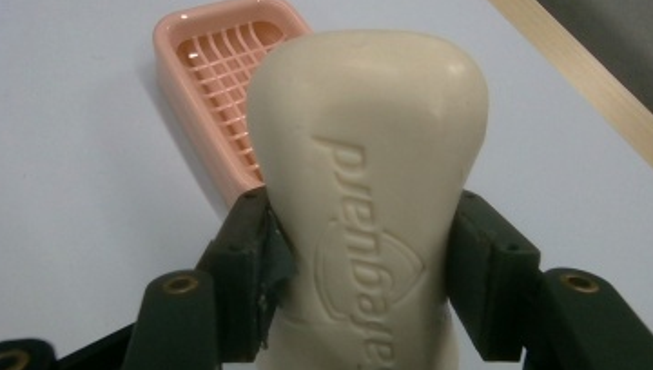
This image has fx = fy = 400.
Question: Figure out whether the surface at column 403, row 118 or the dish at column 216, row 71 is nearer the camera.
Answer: the surface at column 403, row 118

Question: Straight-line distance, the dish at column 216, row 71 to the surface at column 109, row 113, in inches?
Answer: roughly 2.4 inches

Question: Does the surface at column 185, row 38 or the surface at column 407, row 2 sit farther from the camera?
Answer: the surface at column 407, row 2

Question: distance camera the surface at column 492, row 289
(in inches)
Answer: roughly 2.8 inches

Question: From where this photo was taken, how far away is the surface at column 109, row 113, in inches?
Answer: roughly 8.3 inches

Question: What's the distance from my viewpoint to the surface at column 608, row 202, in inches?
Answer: roughly 10.6 inches

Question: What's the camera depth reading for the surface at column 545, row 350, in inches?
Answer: roughly 2.6 inches

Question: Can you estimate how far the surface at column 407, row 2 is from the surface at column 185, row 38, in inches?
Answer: roughly 7.1 inches

